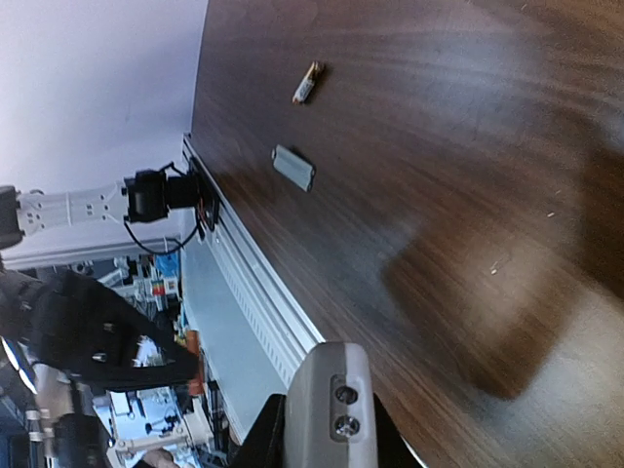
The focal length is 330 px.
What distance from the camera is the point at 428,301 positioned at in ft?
0.624

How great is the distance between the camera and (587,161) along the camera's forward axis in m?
0.104

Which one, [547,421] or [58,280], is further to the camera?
[58,280]

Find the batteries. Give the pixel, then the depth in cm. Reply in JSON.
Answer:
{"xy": [306, 83], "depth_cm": 25.7}

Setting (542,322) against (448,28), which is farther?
(448,28)

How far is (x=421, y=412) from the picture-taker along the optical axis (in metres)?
0.199

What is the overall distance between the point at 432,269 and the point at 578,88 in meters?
0.126

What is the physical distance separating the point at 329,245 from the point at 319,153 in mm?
76

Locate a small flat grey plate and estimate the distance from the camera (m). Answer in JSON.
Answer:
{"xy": [293, 168], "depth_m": 0.296}

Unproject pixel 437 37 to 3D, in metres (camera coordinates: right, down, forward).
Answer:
(0.069, -0.110, 0.157)

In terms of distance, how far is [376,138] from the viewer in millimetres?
211

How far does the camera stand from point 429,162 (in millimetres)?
178

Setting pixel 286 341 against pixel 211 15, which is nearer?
pixel 286 341

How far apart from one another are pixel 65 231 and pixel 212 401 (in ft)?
1.881

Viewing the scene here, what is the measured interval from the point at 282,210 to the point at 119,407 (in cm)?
371.2

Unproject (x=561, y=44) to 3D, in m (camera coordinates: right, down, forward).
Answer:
(0.108, -0.083, 0.102)

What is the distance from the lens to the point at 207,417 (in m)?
0.881

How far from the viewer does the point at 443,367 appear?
0.183 metres

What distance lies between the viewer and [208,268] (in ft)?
2.027
